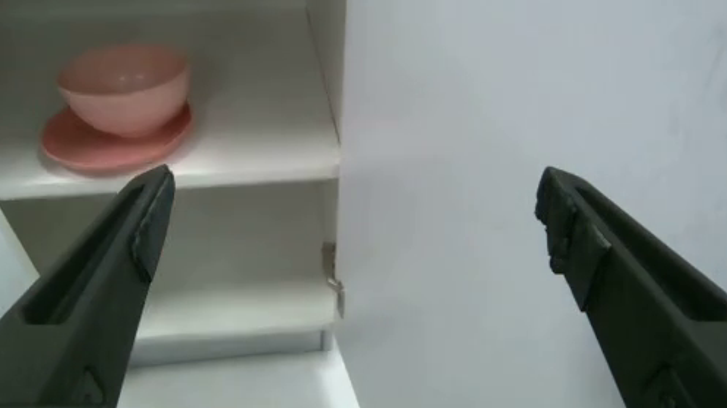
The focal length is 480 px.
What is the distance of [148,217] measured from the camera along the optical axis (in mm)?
101

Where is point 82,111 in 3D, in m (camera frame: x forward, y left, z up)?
(0.466, 0.291, 0.095)

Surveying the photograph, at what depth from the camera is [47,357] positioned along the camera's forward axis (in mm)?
65

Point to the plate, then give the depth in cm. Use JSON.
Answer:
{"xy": [101, 144], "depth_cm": 48.9}

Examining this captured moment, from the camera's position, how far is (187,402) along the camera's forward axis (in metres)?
0.710

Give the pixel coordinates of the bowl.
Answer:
[123, 88]

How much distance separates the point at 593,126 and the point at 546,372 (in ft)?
0.398

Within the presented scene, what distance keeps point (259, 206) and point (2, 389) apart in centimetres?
74.6

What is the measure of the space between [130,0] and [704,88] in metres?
0.850

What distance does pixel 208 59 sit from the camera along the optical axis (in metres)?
0.640

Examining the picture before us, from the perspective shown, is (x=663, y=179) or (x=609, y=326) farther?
(x=663, y=179)

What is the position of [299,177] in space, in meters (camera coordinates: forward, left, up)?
(0.515, 0.072, 0.028)

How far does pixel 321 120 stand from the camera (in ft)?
1.827

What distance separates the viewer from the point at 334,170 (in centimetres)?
51.6

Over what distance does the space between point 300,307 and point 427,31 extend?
0.508 meters

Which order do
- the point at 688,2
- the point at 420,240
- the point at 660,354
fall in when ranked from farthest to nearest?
the point at 420,240 > the point at 688,2 > the point at 660,354

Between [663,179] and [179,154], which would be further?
[179,154]

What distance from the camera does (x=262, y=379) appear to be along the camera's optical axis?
744 mm

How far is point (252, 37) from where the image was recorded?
68.7 cm
